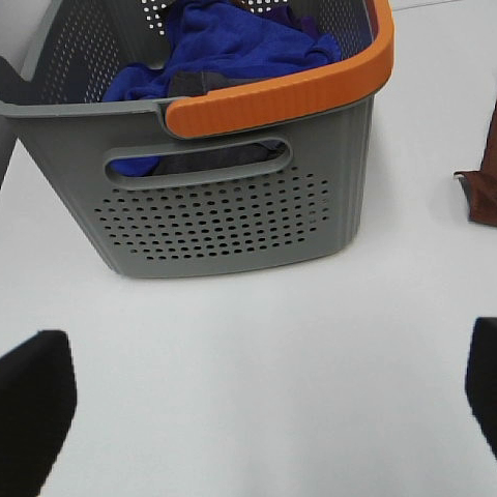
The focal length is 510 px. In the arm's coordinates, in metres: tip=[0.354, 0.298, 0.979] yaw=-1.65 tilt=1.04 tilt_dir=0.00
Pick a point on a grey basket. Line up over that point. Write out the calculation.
Grey basket: at (285, 209)
Where the gripper would land: below the image
Gap right in the image ≈ -0.005 m
Gap up in the image ≈ 0.194 m
Image right, in the arm's axes = (cos(yaw), sin(yaw)) = (cos(-1.65), sin(-1.65)) = (-0.079, -0.997)
Image up, in the arm's axes = (-sin(yaw), cos(yaw)) = (0.997, -0.079)
Move = gap right × image right + gap up × image up = -0.005 × (-0.079, -0.997) + 0.194 × (0.997, -0.079) = (0.194, -0.010) m
New position = tip + move = (0.354, 0.298) + (0.194, -0.010) = (0.548, 0.288) m
Distance to move = √(0.194² + (-0.010)²) = 0.194 m
Lined up before moving (within 0.02 m)? 0.194 ≥ 0.02, so no
